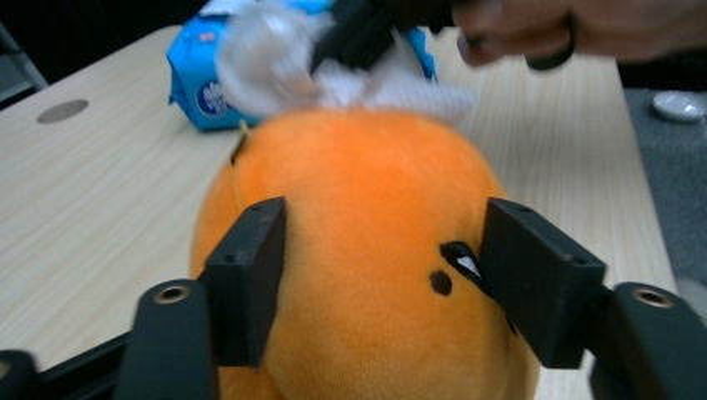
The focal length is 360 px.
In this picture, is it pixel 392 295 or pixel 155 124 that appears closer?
pixel 392 295

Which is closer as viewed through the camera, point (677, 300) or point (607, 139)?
point (677, 300)

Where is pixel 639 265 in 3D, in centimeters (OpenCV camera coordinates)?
(13.9, 3.2, 17.4)

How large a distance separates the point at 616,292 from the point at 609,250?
0.470 ft

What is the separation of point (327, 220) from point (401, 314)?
0.032m

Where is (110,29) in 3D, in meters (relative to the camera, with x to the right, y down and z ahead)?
(-0.852, -0.602, 1.260)

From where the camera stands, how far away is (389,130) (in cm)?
12.7

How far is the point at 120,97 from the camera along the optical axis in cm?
38.6

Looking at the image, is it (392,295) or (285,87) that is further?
(285,87)

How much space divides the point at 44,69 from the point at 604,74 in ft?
6.934

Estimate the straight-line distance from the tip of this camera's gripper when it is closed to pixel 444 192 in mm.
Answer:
23

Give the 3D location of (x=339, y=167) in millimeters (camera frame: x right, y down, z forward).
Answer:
(-4, -9, 99)

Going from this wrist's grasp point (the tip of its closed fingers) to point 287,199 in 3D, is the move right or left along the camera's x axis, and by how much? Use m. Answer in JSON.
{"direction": "left", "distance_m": 0.027}

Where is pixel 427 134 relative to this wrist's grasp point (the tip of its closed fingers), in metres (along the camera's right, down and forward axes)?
(0.015, -0.029, 0.006)

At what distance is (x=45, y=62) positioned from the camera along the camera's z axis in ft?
5.258

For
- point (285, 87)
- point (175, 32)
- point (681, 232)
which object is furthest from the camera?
point (681, 232)

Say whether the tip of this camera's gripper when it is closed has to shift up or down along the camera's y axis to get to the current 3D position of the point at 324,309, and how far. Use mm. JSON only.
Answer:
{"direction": "down", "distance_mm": 17}

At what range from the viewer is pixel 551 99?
28.9cm

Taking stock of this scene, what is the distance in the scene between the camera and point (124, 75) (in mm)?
433

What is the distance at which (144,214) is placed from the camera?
24.3 cm

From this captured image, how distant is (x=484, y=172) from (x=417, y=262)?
0.160ft

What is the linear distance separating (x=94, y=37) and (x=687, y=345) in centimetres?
222.1

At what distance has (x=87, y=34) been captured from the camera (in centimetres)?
167.5

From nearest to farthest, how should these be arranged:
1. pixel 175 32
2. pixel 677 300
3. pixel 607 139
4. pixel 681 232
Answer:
pixel 677 300, pixel 607 139, pixel 175 32, pixel 681 232

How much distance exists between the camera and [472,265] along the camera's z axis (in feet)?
0.307

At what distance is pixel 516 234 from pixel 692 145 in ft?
4.980

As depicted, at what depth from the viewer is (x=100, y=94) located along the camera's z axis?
1.311 feet
